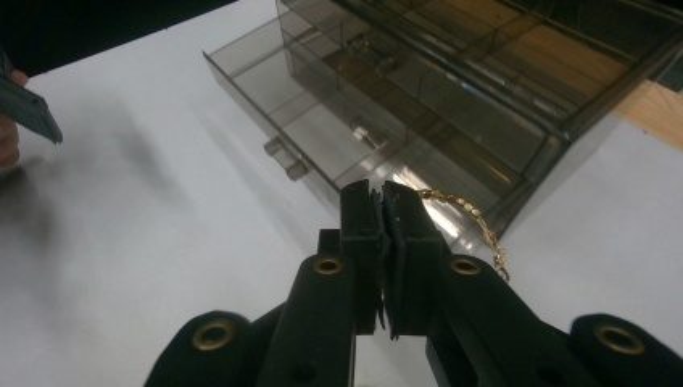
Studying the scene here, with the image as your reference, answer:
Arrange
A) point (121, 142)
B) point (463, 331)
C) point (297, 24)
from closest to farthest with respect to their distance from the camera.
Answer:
1. point (463, 331)
2. point (297, 24)
3. point (121, 142)

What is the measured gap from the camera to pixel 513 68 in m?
0.223

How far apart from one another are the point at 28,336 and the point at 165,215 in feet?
0.335

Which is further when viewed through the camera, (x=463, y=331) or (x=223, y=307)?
(x=223, y=307)

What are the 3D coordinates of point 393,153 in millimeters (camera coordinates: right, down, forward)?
(39, -29, 258)

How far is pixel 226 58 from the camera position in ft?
0.883

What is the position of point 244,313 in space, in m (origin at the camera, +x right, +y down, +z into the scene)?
(-0.059, 0.073, 0.212)

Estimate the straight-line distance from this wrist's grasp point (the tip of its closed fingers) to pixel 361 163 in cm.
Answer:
16.2

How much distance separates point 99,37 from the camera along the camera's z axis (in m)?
0.418

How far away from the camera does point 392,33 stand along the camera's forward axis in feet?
0.633

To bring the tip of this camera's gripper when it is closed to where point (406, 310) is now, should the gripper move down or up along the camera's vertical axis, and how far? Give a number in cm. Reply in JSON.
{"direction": "down", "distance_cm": 2.0}

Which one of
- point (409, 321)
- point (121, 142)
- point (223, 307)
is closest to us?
point (409, 321)

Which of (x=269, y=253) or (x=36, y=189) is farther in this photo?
(x=36, y=189)

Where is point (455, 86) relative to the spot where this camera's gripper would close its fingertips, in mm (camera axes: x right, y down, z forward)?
(49, -61, 64)

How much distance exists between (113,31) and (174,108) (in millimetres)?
203

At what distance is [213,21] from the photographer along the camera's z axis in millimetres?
394

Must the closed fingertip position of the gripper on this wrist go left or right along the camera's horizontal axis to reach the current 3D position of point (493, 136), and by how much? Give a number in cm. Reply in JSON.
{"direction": "right", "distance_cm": 6.7}

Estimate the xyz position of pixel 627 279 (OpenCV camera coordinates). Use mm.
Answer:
(177, 54, 215)

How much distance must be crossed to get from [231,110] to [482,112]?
220 mm

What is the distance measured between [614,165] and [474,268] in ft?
0.867

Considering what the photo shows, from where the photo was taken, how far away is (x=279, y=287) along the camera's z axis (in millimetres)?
220

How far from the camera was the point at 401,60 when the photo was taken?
19.8cm

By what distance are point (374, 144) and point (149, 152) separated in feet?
0.606

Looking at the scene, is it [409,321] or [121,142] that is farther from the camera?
[121,142]

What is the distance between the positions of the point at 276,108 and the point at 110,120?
148 millimetres

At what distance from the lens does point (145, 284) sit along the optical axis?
224mm

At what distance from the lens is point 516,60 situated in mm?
226
